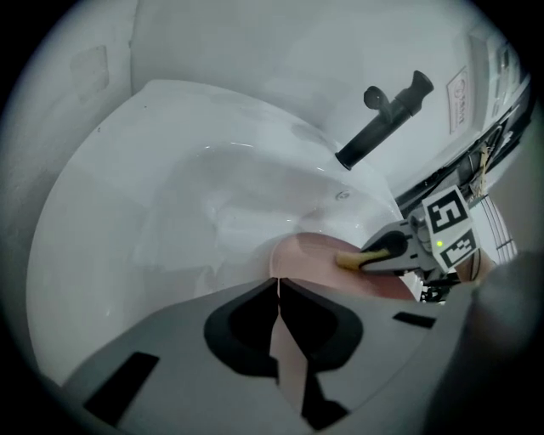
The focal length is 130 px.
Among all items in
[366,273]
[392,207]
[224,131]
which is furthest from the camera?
[392,207]

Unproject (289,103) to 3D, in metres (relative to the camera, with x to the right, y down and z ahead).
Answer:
(0.028, -0.200, 0.179)

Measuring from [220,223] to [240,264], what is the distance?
6.5 centimetres

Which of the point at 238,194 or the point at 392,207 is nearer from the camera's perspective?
the point at 238,194

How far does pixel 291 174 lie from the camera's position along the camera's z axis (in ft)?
0.558

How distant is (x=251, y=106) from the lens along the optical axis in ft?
0.485

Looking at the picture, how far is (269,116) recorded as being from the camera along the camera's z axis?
15.9cm

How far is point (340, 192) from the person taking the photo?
22.3 cm

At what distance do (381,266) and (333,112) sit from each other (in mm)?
293

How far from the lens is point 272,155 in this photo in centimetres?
14.4

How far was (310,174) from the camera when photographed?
17.9 centimetres

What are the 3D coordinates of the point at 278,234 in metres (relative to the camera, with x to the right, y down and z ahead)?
(0.009, 0.029, 0.218)

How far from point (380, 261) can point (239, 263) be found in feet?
0.739

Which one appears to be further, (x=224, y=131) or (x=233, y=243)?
(x=233, y=243)

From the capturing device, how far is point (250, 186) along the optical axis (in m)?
0.164

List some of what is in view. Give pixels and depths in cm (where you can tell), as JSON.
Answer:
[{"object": "plate", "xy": [309, 253]}, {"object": "sponge", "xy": [349, 257], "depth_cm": 21.2}]

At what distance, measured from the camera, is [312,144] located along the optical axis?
191mm

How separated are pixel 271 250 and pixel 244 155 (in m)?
0.144
